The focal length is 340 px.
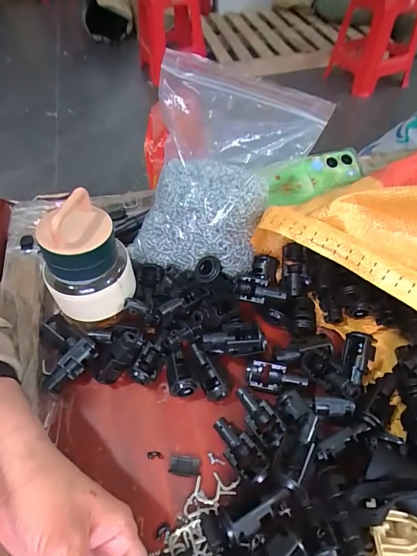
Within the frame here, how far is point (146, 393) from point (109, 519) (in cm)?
11.2

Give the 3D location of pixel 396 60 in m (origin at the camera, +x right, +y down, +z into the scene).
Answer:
(1.014, -1.174, 1.859)

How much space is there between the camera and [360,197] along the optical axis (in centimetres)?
26.7

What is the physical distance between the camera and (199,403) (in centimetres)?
30.7

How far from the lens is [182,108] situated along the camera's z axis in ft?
1.114

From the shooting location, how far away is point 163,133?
2.381 ft

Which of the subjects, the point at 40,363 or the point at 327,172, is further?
the point at 327,172

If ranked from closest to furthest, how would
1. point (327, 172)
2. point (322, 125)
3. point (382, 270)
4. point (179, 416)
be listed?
point (382, 270) < point (179, 416) < point (322, 125) < point (327, 172)

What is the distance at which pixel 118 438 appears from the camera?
0.287m

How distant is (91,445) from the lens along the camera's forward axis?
0.285m

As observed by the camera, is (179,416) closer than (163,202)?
Yes

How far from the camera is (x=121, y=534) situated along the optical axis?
0.691 feet

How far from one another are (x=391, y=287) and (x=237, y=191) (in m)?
0.159

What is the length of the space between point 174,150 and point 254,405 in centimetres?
26.2

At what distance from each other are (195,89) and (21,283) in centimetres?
26.5

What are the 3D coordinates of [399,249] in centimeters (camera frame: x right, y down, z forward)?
(15.3, -2.3, 27.5)

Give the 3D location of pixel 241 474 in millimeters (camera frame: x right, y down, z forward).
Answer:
(25, 151, 264)

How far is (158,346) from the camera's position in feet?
1.054

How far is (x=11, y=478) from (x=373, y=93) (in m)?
2.362

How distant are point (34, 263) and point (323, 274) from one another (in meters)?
0.316

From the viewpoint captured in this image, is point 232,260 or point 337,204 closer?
point 337,204

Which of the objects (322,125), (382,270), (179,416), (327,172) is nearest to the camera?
(382,270)

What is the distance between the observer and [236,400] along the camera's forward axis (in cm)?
30.4
